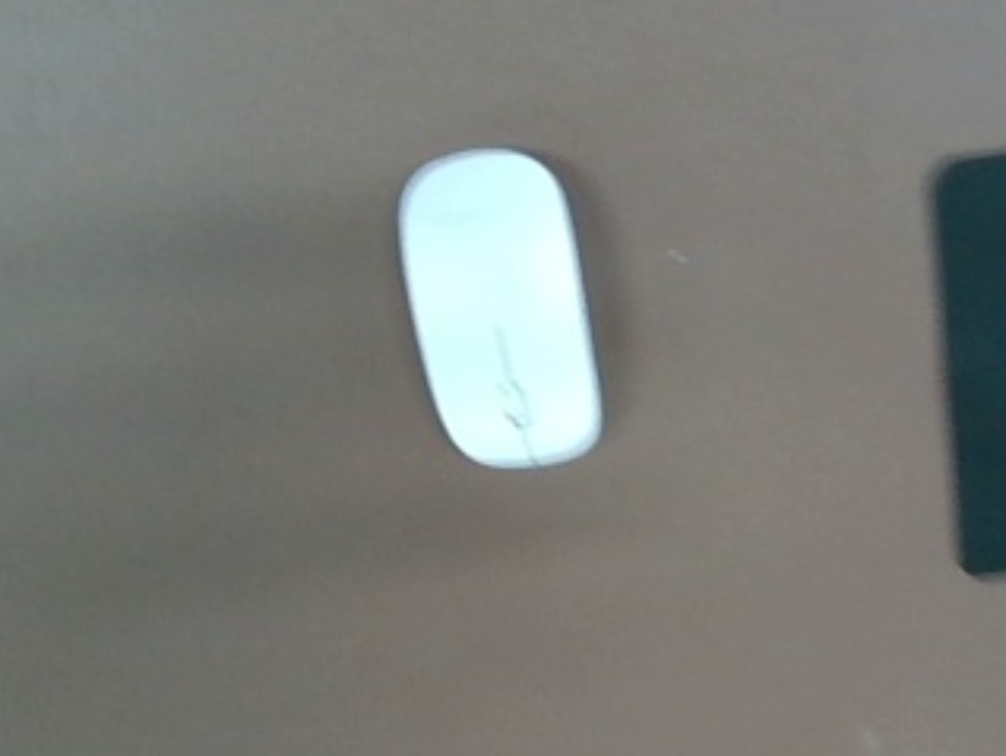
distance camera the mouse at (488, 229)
It's about 42.6 centimetres away.
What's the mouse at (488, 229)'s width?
6.1 centimetres wide.
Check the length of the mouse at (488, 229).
Around 11.5 centimetres, longest side.
